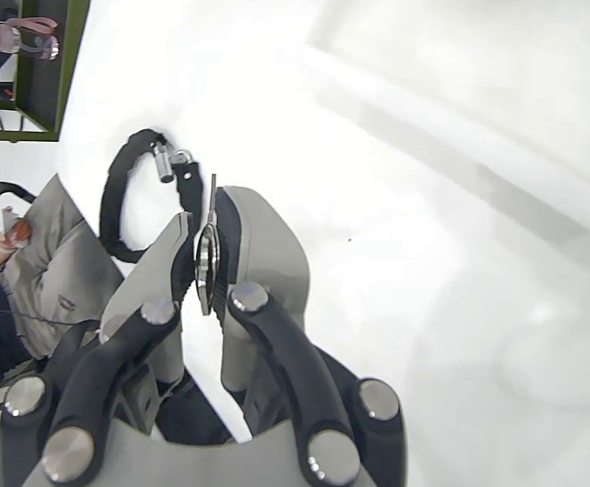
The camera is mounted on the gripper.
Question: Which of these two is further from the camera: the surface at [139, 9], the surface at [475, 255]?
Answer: the surface at [139, 9]

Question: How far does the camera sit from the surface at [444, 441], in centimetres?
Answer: about 32 cm

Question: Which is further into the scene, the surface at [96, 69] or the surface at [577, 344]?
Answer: the surface at [96, 69]

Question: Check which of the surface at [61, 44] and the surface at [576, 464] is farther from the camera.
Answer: the surface at [61, 44]

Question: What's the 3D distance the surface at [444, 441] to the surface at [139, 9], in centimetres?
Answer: about 59 cm

